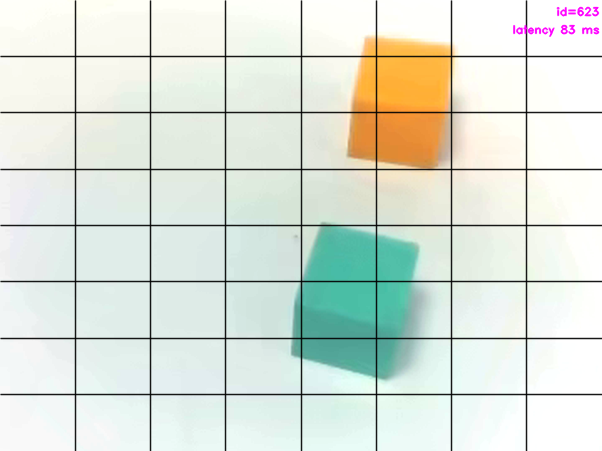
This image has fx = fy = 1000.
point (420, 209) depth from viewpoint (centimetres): 45.6
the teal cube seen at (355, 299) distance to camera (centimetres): 38.0
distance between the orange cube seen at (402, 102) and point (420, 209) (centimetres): 4.9
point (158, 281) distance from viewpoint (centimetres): 42.7
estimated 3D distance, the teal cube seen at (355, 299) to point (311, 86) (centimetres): 16.0
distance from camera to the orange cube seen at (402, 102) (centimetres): 44.4
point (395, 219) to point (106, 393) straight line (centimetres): 15.0
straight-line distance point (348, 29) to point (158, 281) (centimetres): 18.6
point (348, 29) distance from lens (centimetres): 53.3
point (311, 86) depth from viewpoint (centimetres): 50.5
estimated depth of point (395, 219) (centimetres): 45.3
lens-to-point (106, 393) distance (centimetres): 39.2
